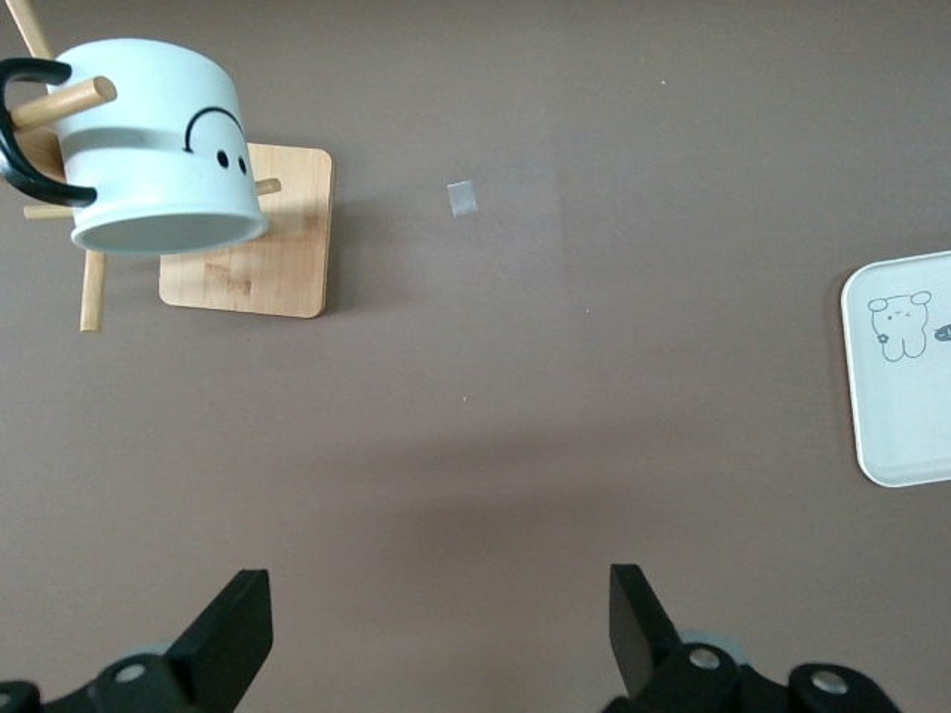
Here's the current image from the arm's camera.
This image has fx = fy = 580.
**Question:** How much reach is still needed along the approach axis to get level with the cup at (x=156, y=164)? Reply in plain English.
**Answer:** Along the tool axis, the cup at (x=156, y=164) sits beyond the tool tip by 11.2 centimetres.

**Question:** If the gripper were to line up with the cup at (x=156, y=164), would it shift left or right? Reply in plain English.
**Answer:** With the gripper as reference, the cup at (x=156, y=164) sits to the left.

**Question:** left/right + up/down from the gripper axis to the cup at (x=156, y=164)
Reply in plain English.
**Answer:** Aligning the claw with the cup at (x=156, y=164) in the gripper's frame takes 13.9 centimetres to the left and 14.5 centimetres up.

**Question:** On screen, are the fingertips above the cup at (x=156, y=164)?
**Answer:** No.

